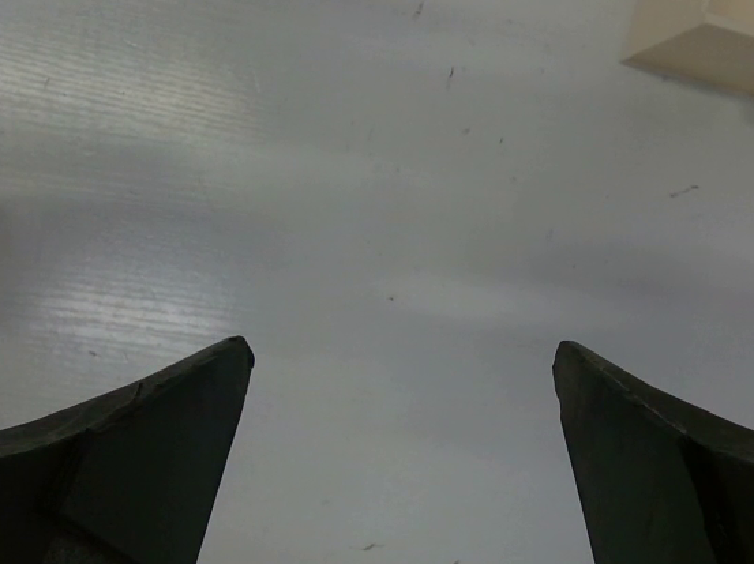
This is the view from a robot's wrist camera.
Figure out whether the light-wood box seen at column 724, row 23 lies left or right of the hand.
right
Is the gripper going to be short of the light-wood box even after moving 3 inches in the direction it points?
yep
